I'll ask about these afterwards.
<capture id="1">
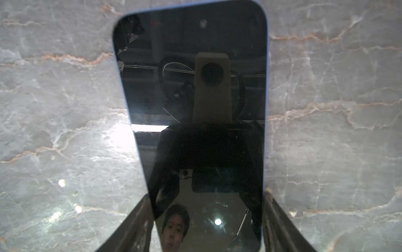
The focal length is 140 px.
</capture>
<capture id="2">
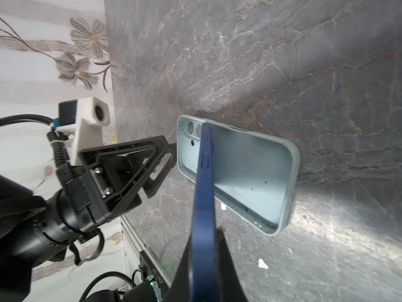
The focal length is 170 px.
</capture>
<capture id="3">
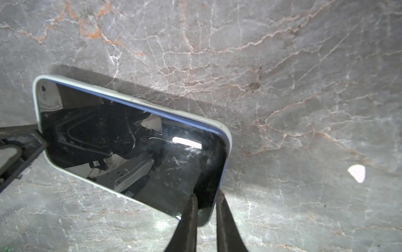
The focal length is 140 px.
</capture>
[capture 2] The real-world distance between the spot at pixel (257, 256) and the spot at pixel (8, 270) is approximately 25 centimeters.
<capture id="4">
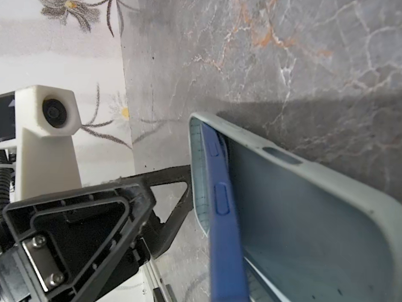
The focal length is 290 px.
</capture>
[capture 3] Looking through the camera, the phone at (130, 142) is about 10 centimeters away.
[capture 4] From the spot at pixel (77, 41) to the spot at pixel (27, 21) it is 8 centimeters.
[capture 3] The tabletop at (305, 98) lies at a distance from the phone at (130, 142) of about 12 centimeters.
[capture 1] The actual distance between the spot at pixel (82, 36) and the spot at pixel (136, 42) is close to 3 centimeters.
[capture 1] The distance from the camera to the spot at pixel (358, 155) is 9 centimeters.
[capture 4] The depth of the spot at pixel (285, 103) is 11 centimeters.
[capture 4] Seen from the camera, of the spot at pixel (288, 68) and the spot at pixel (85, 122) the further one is the spot at pixel (85, 122).
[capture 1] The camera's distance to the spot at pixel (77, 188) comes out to 10 centimeters.
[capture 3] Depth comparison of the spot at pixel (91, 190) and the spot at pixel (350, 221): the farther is the spot at pixel (91, 190).
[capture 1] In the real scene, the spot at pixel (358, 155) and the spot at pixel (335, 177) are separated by 2 centimeters, point to point.
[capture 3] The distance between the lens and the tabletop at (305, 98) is 9 centimeters.
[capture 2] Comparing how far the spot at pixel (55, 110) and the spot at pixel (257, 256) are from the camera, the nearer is the spot at pixel (257, 256).
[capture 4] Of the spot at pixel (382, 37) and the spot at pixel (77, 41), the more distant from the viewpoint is the spot at pixel (77, 41).
